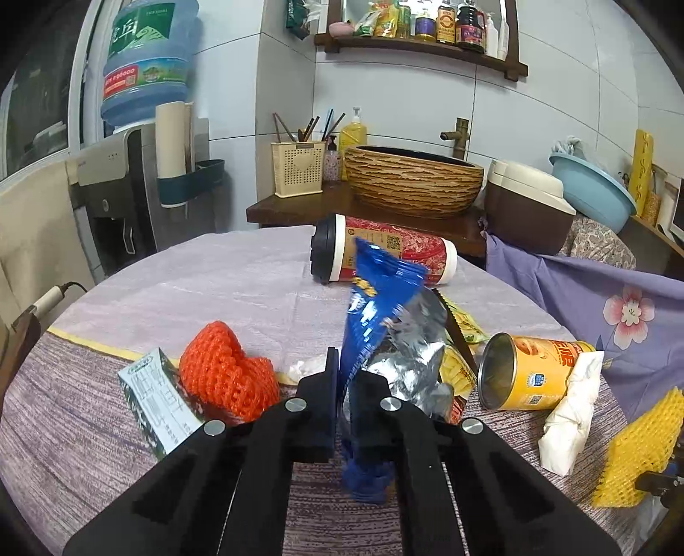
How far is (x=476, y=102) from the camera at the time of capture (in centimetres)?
67.5

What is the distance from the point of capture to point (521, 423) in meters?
0.175

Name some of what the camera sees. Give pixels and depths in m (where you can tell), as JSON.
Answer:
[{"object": "red tube", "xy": [422, 251], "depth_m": 0.307}, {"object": "small carton", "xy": [158, 406], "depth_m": 0.122}, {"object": "white tissue wad", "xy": [572, 406]}, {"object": "round cloth-covered table", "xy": [193, 274], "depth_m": 0.325}, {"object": "orange foam net", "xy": [222, 377]}, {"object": "yellow can", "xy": [530, 371], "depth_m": 0.155}]

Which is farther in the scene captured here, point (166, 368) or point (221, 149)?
point (221, 149)

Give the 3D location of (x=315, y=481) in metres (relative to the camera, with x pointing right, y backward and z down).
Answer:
(-0.019, -0.141, 0.131)

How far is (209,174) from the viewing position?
0.525m

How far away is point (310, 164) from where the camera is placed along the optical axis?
67.2cm

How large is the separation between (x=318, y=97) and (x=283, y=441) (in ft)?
3.469

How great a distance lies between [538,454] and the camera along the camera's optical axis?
145 millimetres

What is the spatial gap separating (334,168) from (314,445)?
87.0 cm

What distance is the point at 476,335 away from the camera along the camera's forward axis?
24.7 cm

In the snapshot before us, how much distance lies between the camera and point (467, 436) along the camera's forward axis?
0.206 feet

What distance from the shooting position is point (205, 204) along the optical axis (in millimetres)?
594

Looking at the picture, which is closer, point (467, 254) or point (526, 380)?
point (526, 380)

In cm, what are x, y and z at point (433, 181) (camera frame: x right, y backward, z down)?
(19.3, -50.7, -22.6)

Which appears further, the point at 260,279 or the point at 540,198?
the point at 540,198

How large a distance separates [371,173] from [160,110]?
0.494 metres

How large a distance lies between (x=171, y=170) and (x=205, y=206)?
17.7 cm
